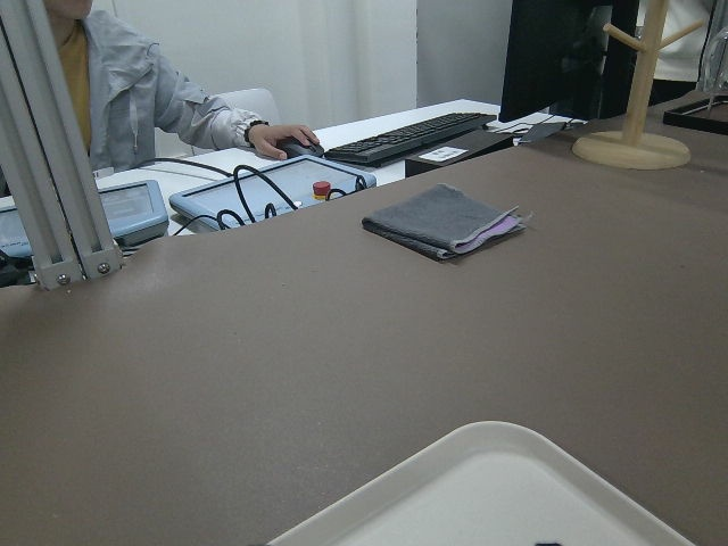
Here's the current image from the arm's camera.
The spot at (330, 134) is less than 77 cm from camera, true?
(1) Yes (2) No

2

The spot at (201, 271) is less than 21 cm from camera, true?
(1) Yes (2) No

2

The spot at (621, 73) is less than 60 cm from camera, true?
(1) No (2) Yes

1

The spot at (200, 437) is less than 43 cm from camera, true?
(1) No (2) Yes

2

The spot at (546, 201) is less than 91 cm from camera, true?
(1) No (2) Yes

2

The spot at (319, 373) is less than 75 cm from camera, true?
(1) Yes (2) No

1

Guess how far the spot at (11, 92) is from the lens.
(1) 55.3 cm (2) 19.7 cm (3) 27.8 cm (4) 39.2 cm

4

